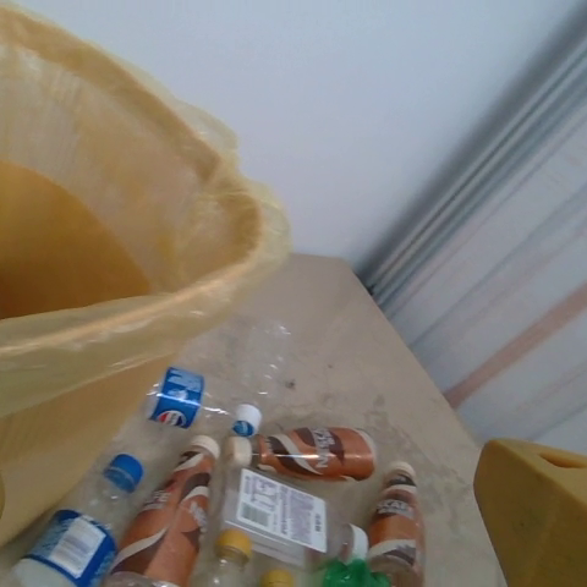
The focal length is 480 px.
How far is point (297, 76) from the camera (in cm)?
62.2
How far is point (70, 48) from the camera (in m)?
0.313
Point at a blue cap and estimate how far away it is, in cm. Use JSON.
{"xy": [125, 471], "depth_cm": 40.1}
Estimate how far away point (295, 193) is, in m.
0.783
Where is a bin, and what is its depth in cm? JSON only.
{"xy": [7, 149], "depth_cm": 34.7}
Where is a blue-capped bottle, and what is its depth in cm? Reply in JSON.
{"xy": [76, 550], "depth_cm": 32.6}
